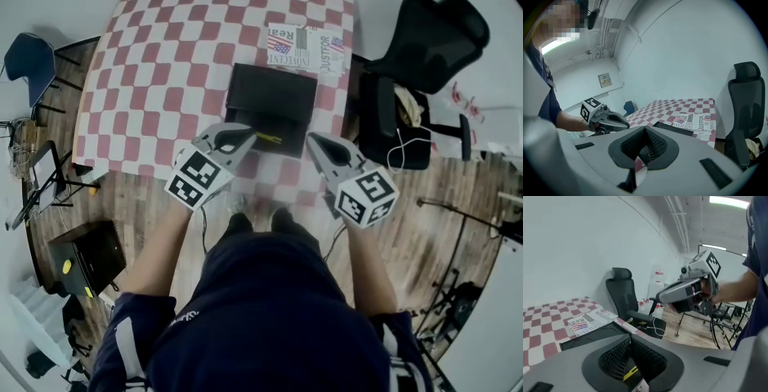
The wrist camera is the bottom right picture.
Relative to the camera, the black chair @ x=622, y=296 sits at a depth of 1007 mm.
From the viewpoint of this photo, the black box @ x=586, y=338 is 223 mm away.
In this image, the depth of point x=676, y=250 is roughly 3666 mm.
